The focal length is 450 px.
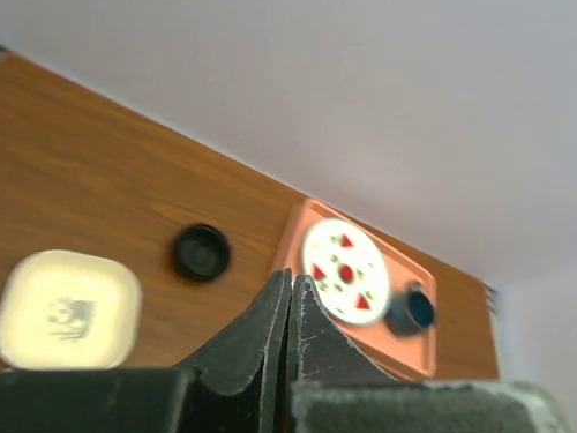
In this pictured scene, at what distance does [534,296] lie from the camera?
105.4 centimetres

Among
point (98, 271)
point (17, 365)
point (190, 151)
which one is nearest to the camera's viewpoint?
point (17, 365)

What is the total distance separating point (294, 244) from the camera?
0.796 meters

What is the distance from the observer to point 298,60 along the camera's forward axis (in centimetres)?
66.2

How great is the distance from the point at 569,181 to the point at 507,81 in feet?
0.923

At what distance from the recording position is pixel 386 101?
70.1 centimetres

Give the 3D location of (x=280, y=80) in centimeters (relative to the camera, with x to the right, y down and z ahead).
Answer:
(-1.1, -21.2, 69.5)

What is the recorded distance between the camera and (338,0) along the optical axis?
0.581 meters

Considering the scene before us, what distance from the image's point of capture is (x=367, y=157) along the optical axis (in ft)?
2.652

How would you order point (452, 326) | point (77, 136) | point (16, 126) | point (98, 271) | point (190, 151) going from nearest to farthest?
point (98, 271), point (16, 126), point (77, 136), point (190, 151), point (452, 326)

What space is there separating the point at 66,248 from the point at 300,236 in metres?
0.374

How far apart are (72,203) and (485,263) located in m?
0.881

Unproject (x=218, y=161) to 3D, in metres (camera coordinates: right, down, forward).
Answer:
(-0.125, -0.101, 0.824)

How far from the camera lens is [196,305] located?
67.6 cm

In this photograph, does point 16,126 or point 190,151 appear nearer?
point 16,126

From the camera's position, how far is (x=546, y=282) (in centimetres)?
104.0

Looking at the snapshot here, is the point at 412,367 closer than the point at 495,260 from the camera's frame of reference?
Yes

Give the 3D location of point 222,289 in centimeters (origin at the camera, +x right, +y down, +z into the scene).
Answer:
(-10.2, 11.2, 71.0)

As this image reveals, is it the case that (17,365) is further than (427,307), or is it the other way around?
(427,307)

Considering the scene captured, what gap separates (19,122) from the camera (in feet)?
2.158

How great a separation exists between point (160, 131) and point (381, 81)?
15.04 inches

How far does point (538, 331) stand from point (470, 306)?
6.51 inches

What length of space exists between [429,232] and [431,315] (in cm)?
21.1
